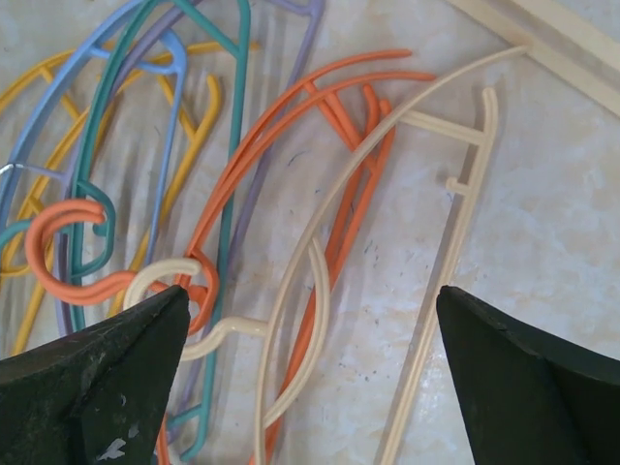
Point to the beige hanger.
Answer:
[466, 193]

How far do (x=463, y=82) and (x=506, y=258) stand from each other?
122 millimetres

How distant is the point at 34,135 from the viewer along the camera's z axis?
0.29 metres

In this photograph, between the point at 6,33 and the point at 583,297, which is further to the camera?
the point at 6,33

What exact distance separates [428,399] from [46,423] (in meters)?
0.27

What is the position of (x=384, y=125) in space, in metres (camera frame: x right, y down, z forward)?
(0.048, -0.069, 0.270)

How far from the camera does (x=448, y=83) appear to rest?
27.6 cm

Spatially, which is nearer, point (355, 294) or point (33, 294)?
point (355, 294)

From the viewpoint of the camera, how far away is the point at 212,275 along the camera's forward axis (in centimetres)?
26.9

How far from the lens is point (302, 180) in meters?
0.29

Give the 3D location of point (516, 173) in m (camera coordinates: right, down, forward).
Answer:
(0.139, -0.039, 0.275)

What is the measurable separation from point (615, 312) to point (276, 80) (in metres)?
0.28

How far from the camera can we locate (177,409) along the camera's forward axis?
1.053 feet

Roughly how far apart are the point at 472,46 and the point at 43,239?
0.29 m

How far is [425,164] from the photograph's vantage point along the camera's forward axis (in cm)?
28.2

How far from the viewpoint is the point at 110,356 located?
0.09m

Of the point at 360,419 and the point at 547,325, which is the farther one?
the point at 360,419

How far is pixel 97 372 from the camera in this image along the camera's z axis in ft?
0.29
